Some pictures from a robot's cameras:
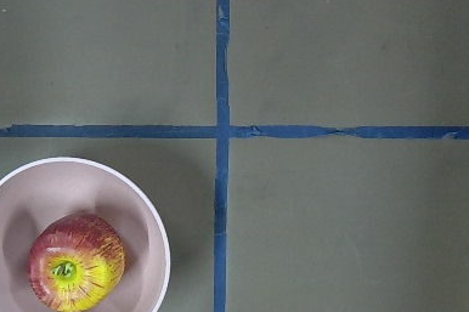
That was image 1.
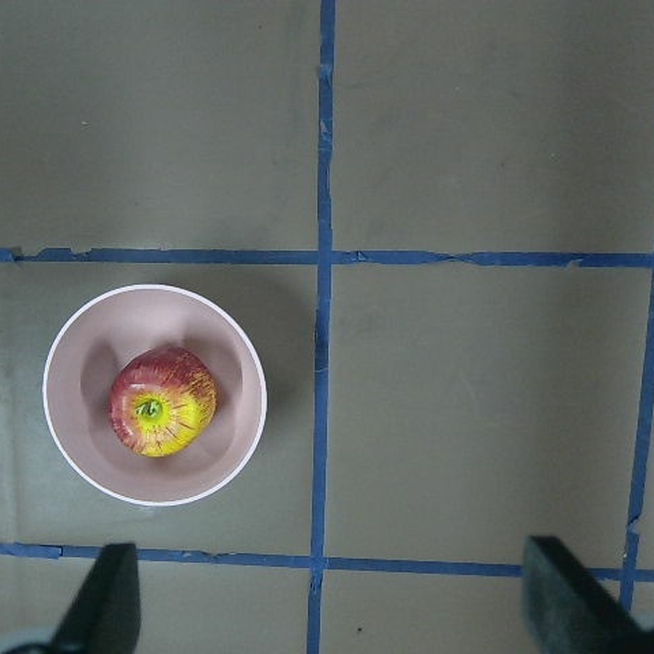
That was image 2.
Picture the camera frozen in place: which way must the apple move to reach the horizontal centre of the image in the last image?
right
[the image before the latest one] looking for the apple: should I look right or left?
left
